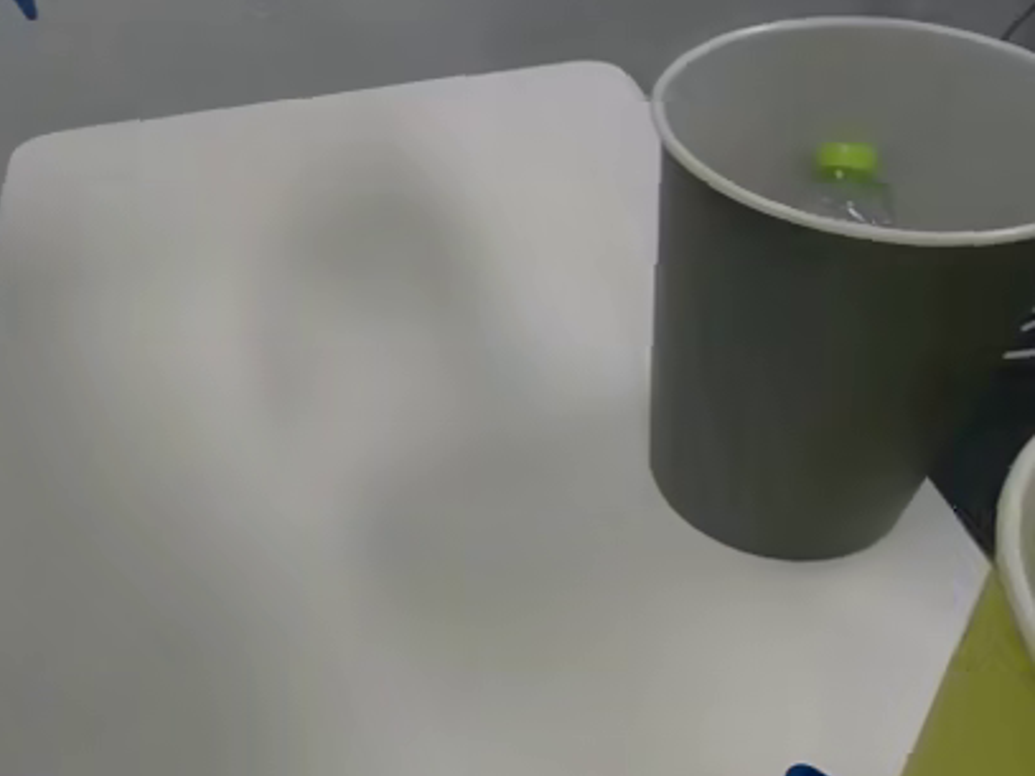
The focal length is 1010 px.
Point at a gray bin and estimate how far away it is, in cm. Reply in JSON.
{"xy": [792, 354], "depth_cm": 45.5}
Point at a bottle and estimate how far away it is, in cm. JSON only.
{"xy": [843, 166], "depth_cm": 54.1}
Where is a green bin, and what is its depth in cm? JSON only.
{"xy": [990, 713], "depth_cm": 30.1}
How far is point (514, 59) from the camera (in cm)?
187.6
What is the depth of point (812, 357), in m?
0.450
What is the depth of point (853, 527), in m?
0.551
